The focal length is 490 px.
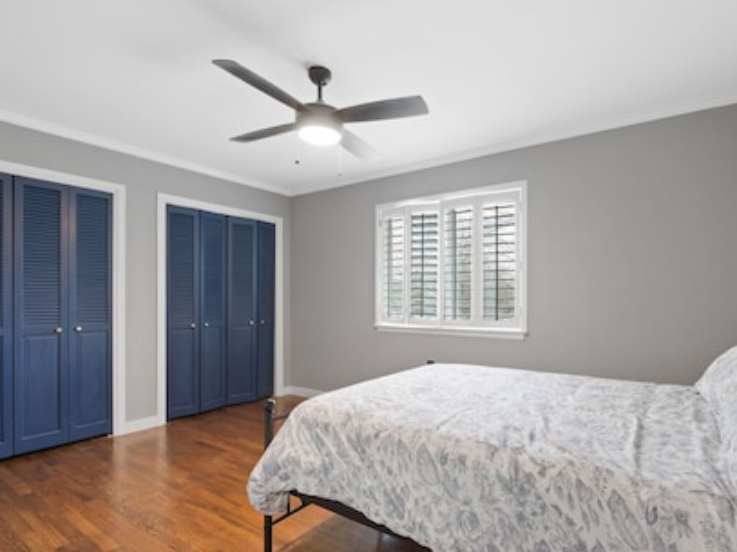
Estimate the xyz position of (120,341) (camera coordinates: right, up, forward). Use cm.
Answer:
(-204, -56, 430)

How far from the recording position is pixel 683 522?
1248 millimetres

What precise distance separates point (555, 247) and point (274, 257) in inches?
125

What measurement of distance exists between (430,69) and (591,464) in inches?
90.1

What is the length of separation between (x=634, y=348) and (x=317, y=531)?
95.4 inches

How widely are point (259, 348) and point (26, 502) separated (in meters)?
2.62

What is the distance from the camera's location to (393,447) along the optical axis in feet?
6.22

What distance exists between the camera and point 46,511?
2.85 m

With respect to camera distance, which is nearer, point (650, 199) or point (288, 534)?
point (288, 534)

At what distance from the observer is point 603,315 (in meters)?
3.41

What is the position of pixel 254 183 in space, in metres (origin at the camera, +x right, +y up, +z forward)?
(-1.17, 0.96, 5.36)

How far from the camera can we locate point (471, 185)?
4.22 metres

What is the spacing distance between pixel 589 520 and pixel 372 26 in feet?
7.68

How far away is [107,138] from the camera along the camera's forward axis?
4210 millimetres

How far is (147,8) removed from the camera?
8.03 feet

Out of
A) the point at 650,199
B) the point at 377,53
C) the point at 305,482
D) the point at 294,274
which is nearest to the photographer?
the point at 305,482

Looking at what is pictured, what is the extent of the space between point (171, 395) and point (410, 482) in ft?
11.2

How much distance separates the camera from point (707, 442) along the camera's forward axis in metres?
1.59

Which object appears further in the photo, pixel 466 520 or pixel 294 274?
pixel 294 274

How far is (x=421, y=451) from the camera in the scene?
182 centimetres

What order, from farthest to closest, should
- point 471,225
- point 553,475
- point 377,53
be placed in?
point 471,225, point 377,53, point 553,475

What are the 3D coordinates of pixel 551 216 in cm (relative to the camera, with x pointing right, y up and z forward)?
(145, 47, 371)

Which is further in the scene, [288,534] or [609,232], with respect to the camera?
[609,232]
